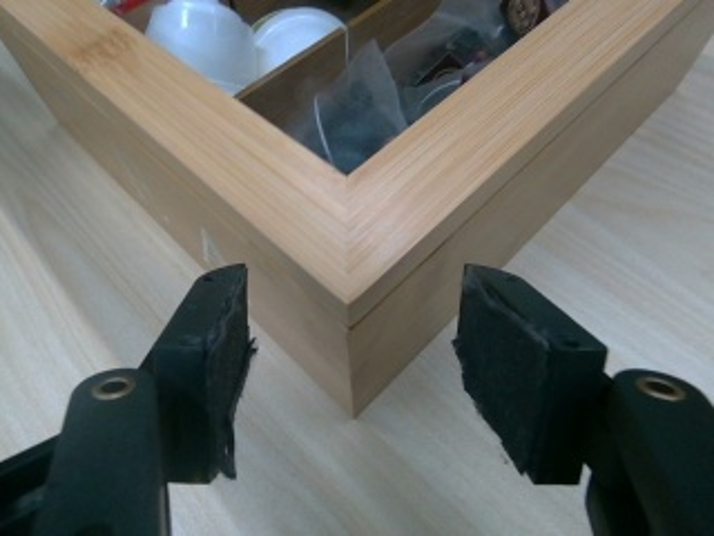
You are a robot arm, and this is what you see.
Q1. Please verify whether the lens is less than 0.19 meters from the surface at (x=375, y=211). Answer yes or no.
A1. Yes.

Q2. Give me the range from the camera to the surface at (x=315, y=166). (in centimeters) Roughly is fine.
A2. Roughly 12 centimeters.

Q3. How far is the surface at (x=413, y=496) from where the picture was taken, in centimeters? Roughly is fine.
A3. Roughly 16 centimeters.

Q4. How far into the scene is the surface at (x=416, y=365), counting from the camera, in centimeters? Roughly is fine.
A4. Roughly 18 centimeters.

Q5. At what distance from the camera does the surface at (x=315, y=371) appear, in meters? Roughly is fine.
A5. Roughly 0.16 meters.

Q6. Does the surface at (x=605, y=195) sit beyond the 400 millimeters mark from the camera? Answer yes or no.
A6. No.

